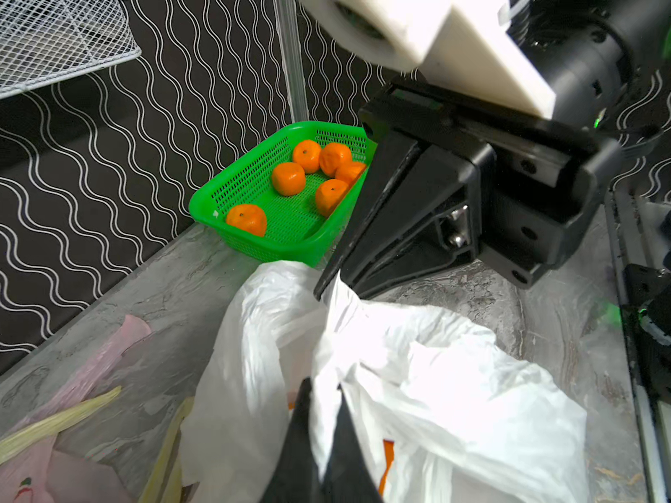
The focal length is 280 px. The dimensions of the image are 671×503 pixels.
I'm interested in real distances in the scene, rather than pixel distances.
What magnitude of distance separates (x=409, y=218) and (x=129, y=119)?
0.55 m

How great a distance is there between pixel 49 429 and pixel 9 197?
29.0 centimetres

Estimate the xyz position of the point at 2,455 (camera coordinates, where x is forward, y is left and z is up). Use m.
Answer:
(0.281, 0.336, -0.192)

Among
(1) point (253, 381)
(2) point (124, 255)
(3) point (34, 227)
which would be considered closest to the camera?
(1) point (253, 381)

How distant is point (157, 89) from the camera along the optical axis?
0.48m

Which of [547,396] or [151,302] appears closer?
[547,396]

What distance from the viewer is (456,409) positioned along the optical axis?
0.346ft

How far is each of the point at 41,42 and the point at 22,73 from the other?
0.114 feet

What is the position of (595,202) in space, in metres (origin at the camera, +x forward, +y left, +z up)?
(0.105, -0.094, 0.017)

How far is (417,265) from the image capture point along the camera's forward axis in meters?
0.15

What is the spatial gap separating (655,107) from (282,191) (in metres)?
0.67

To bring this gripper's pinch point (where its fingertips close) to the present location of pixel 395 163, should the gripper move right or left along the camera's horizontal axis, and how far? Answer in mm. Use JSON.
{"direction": "right", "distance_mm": 30}

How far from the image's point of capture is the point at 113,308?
1.495 ft

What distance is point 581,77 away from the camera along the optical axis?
12.3 cm

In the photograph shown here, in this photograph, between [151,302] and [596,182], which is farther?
[151,302]

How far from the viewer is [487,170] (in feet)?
0.38

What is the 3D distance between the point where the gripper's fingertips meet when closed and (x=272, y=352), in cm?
3.7

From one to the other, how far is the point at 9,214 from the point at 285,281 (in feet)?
1.57

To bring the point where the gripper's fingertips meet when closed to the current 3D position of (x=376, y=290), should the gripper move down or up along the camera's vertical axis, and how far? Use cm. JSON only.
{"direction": "up", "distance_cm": 2.8}

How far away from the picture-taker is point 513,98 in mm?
106

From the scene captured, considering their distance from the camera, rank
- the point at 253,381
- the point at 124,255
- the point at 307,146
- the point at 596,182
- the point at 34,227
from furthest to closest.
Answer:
the point at 307,146 > the point at 124,255 > the point at 34,227 > the point at 253,381 > the point at 596,182

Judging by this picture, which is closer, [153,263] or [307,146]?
[153,263]

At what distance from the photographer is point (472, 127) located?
0.12 meters

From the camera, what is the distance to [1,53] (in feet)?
0.78

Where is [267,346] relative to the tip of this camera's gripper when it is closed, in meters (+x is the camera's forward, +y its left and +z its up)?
(0.029, 0.028, 0.006)

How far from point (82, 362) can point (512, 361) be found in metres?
0.53

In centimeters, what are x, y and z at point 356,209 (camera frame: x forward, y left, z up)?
(13.2, -0.9, 1.9)
